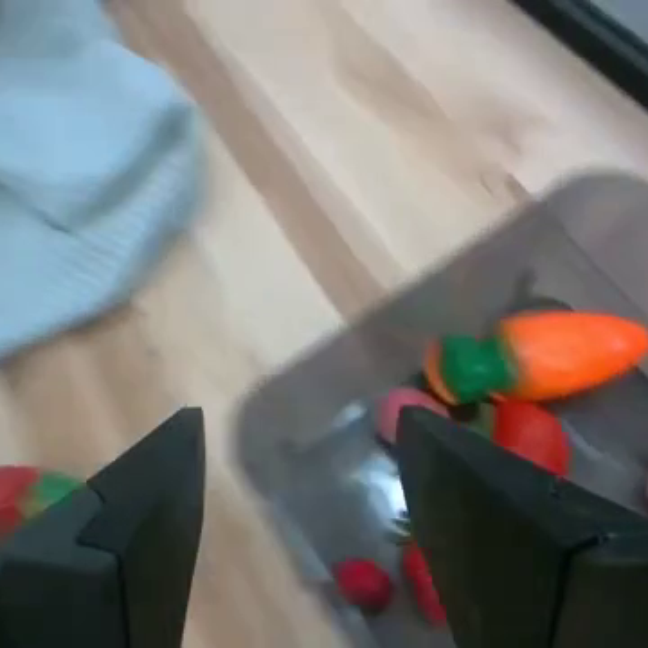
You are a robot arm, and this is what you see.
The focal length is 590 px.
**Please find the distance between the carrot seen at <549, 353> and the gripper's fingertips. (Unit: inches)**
7.2 inches

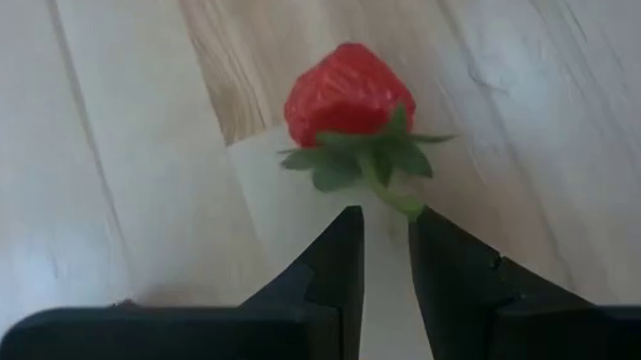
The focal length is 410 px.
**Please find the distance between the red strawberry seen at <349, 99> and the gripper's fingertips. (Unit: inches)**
1.4 inches

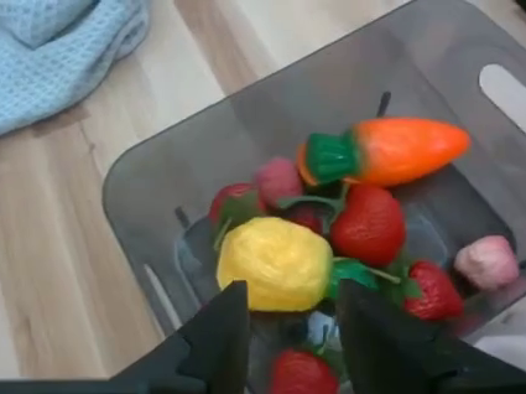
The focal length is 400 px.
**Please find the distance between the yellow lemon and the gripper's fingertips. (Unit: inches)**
3.1 inches

